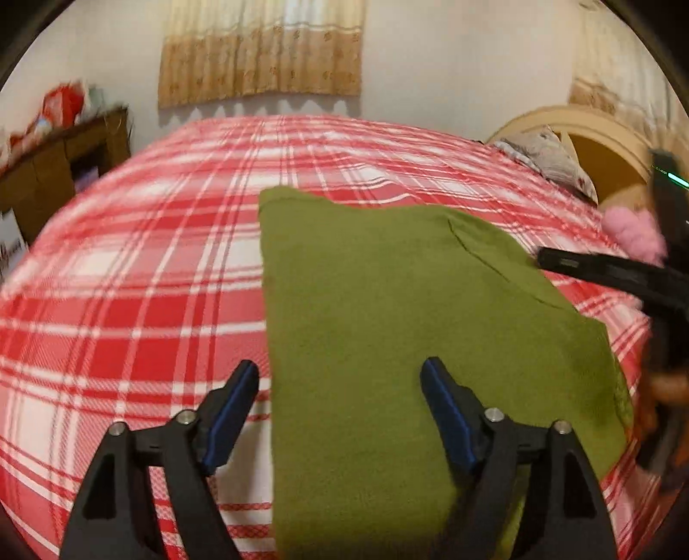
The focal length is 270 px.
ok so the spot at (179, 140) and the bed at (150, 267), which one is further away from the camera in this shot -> spot at (179, 140)
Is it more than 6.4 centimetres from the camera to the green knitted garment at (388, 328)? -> Yes
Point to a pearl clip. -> Not in frame
